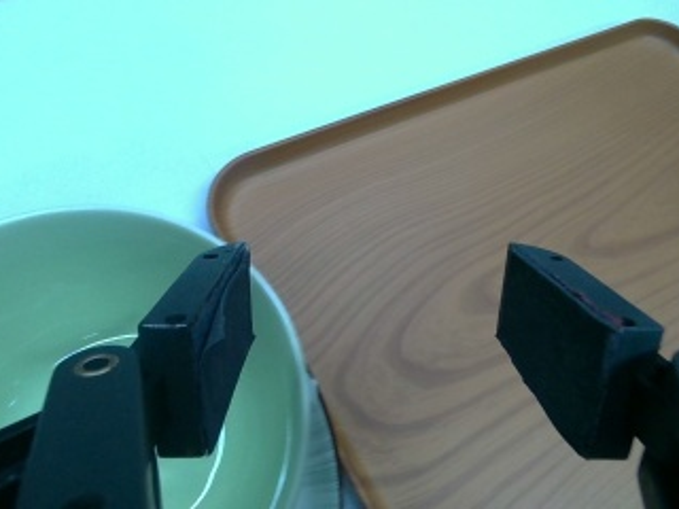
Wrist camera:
The depth of pixel x=429, y=314 is 21.4 cm.
Going straight from pixel x=595, y=240 to pixel x=217, y=266 covers 23.0 cm.
In camera coordinates, pixel x=595, y=240 has a depth of 25.1 cm.
